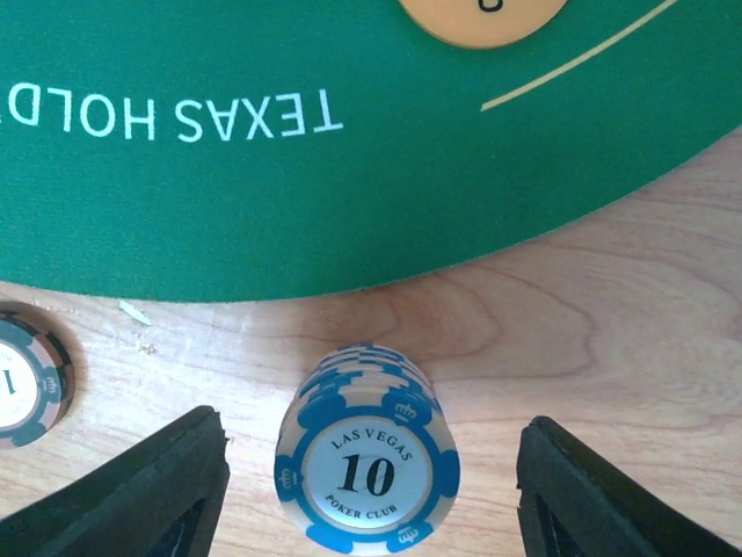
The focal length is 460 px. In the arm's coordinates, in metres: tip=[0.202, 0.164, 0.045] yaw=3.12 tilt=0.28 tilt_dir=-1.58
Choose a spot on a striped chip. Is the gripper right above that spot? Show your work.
Striped chip: at (26, 374)
Spot straight below the gripper: (376, 438)
Error right in the picture ≈ -0.098 m
Error up in the picture ≈ 0.002 m
Picture right, in the arm's axes = (cos(yaw), sin(yaw)) = (cos(3.12), sin(3.12)) = (-1.000, 0.022)
Picture up, in the arm's axes = (-sin(yaw), cos(yaw)) = (-0.022, -1.000)
Move = error right * picture right + error up * picture up = -0.098 * (-1.000, 0.022) + 0.002 * (-0.022, -1.000) = (0.098, -0.004) m
Goal = tip + move = (0.202, 0.164) + (0.098, -0.004) = (0.300, 0.160) m
Distance to move = sqrt(0.098^2 + (-0.004)^2) = 0.098 m
Lined up (within 0.02 m)? 0.098 >= 0.02, so no
